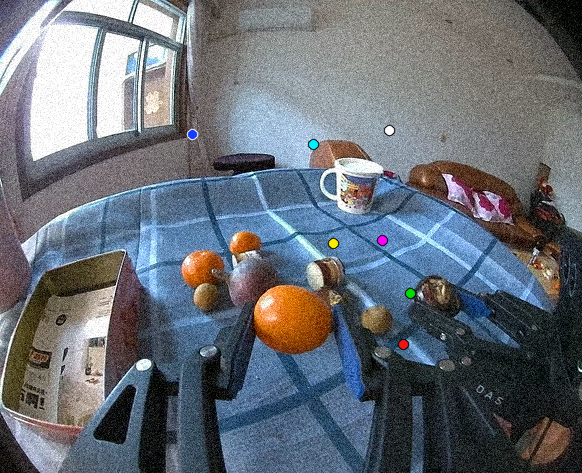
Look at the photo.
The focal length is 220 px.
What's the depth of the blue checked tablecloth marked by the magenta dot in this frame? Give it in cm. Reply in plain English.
34.8 cm.

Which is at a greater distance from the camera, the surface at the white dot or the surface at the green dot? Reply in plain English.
I think the surface at the white dot.

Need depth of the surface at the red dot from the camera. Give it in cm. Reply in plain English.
17.5 cm from the camera.

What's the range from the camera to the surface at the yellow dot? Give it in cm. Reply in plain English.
It's 32.8 cm away.

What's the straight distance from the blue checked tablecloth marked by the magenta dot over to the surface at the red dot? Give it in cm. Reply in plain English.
About 20.6 cm apart.

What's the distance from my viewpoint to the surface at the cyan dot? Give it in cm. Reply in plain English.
The camera is 233.2 cm from the surface at the cyan dot.

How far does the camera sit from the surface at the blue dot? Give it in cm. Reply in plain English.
200.1 cm or so.

